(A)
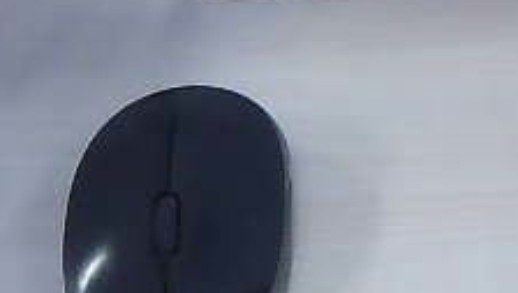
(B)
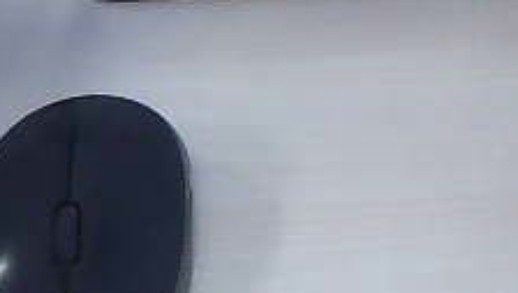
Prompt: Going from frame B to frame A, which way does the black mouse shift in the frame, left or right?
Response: Right.

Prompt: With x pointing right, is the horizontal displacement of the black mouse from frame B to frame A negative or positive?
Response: Positive.

